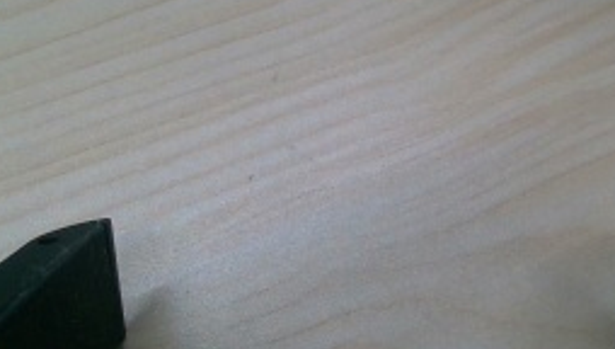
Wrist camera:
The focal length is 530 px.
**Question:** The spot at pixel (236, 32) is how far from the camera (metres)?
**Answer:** 0.134 m.

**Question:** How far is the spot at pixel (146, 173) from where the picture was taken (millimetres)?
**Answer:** 115 mm.

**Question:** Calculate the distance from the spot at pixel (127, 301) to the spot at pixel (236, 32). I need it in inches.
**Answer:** 2.8 in.

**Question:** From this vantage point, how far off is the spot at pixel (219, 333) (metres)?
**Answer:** 0.097 m.

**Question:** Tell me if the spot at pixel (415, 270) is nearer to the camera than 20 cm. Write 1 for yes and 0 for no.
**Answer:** 1

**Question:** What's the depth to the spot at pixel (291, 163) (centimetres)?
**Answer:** 11.5 cm.

